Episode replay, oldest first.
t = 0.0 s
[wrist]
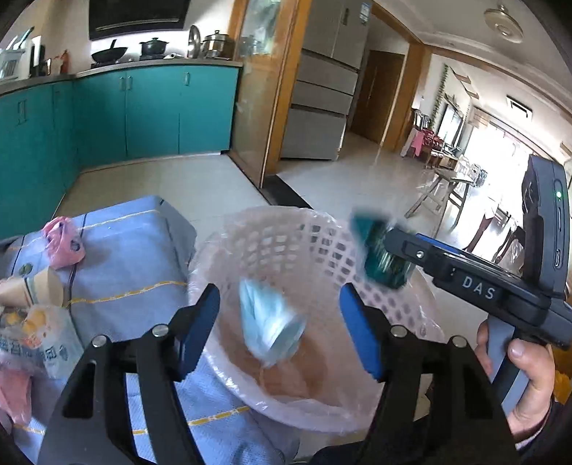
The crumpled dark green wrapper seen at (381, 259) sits 173mm from the camera.
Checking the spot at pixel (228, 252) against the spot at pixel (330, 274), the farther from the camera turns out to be the spot at pixel (330, 274).
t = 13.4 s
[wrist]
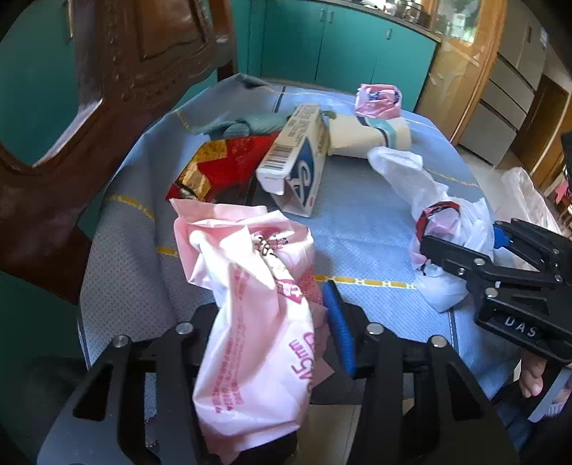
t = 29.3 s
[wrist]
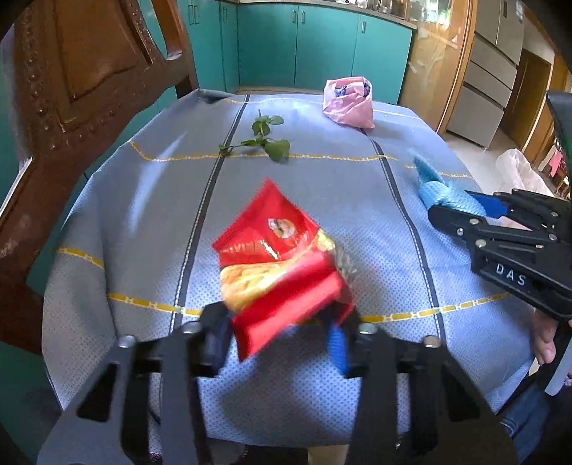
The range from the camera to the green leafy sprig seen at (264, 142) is 221mm.
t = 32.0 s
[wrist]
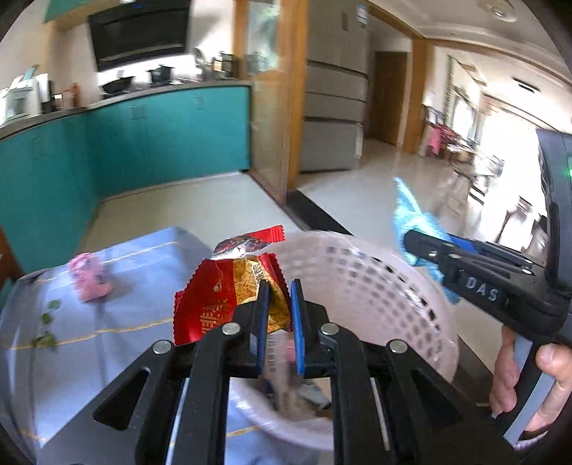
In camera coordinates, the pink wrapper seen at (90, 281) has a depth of 222mm.
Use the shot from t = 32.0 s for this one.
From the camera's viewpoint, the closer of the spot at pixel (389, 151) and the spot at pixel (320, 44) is the spot at pixel (320, 44).
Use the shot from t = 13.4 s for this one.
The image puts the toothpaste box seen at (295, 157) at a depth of 155mm.
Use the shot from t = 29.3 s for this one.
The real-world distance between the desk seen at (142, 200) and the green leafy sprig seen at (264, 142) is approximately 136mm.
